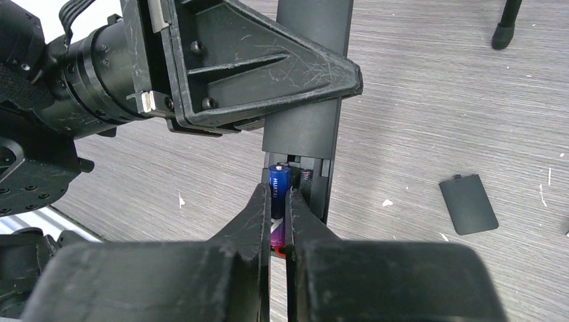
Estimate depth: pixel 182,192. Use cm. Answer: 42.2 centimetres
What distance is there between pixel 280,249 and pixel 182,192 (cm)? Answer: 32.9 centimetres
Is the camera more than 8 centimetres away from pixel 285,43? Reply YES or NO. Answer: YES
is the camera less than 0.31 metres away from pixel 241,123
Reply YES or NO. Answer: YES
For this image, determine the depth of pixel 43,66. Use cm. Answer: 16.5 centimetres
